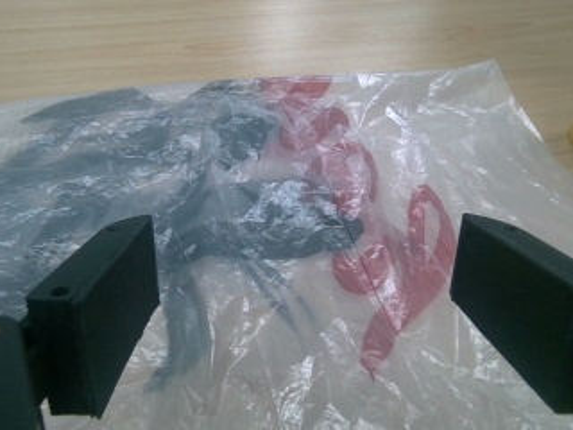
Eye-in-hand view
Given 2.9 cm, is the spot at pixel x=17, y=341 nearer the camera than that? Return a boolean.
False
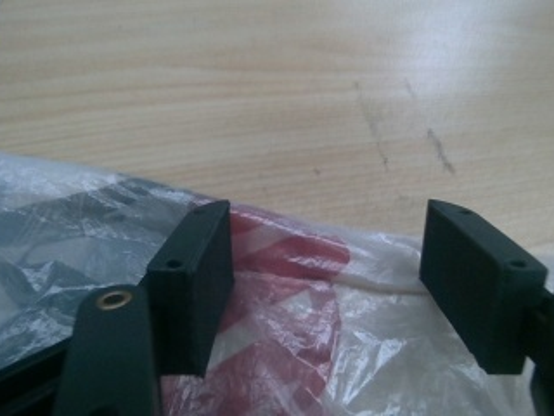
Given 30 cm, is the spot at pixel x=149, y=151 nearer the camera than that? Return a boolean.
True
